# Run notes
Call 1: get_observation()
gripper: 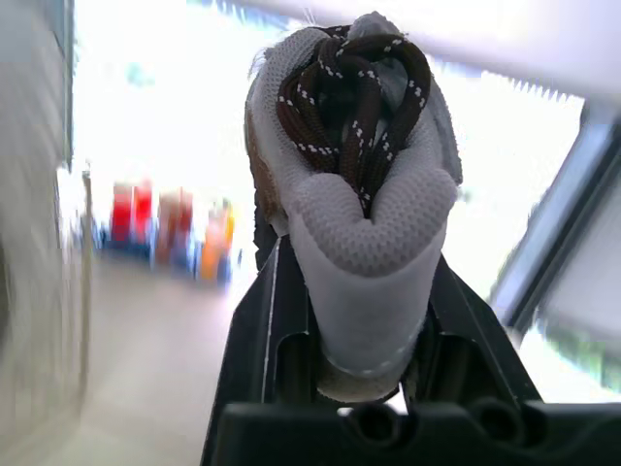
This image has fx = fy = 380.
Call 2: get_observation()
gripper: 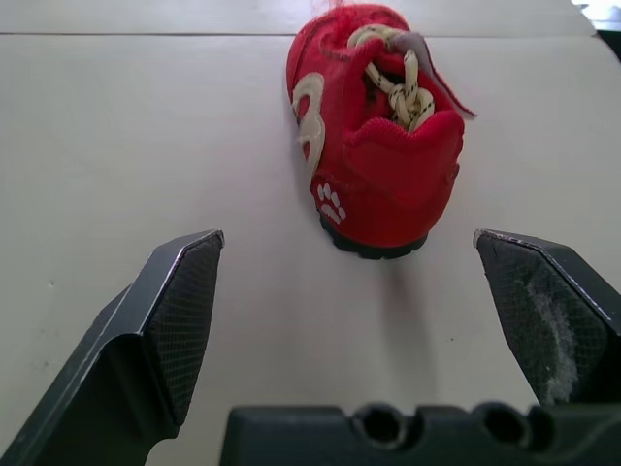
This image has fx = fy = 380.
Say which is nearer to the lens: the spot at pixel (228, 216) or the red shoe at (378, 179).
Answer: The red shoe at (378, 179).
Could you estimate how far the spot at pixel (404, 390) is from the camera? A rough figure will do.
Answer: About 13 centimeters.
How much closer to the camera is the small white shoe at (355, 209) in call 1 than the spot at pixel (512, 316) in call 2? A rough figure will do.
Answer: 2 centimeters.
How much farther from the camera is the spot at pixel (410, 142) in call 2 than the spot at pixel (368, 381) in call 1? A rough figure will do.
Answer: 5 centimeters.
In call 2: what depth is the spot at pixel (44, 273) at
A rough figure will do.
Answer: About 16 centimeters.
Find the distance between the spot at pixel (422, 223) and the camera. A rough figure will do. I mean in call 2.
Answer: About 14 centimeters.
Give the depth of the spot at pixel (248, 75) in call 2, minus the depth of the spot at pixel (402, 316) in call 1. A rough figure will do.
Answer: 17 centimeters.
